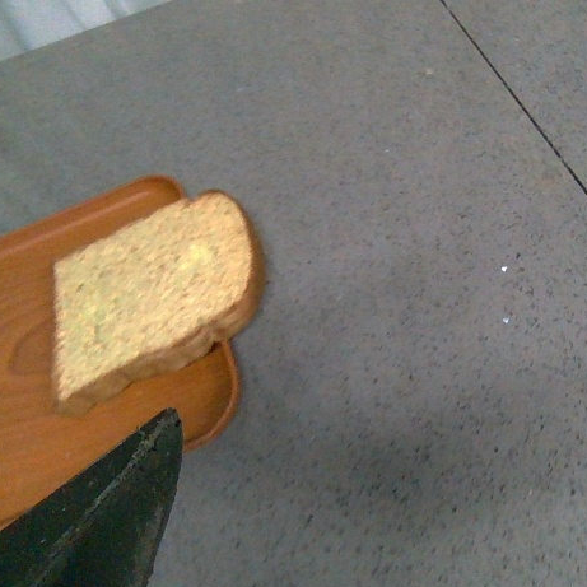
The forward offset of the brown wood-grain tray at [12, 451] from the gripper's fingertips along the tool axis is 5.5 in.
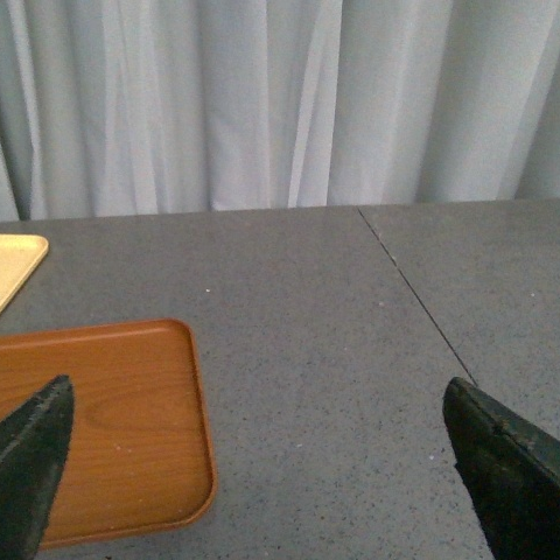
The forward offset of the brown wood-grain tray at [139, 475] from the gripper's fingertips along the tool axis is 6.0 in.
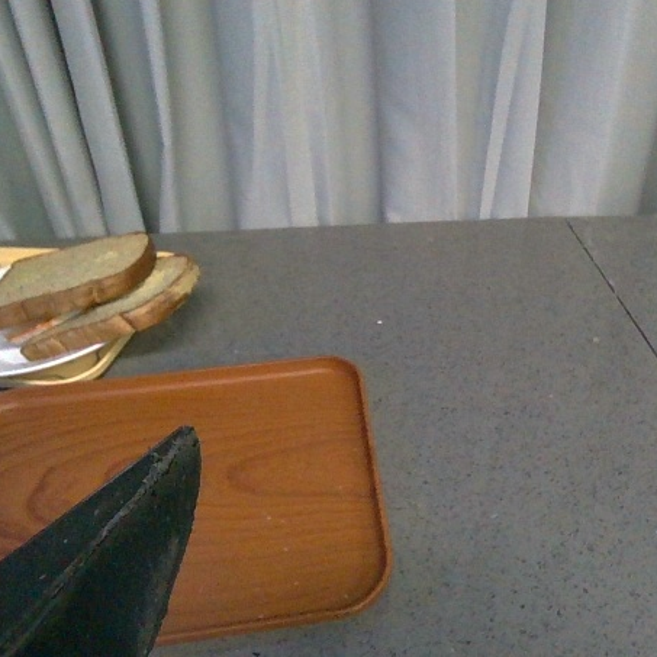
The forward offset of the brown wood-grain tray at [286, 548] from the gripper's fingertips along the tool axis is 6.0 in.
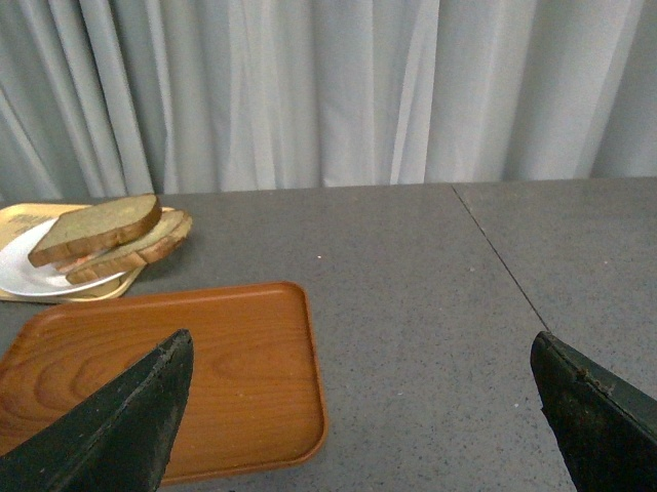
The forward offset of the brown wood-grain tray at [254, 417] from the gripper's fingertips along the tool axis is 6.0 in.
